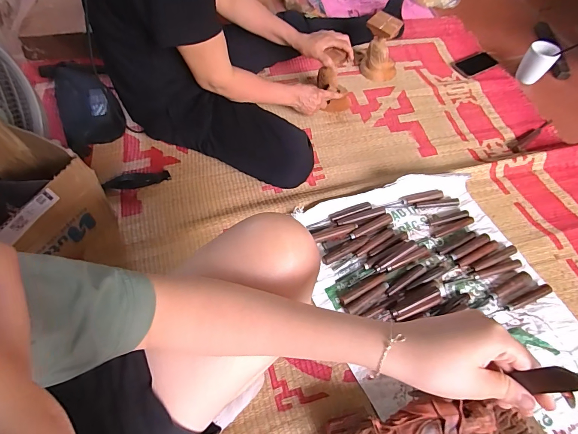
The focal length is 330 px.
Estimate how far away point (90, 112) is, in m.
0.857
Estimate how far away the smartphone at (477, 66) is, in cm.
112.8
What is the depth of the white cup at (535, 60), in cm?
105.5
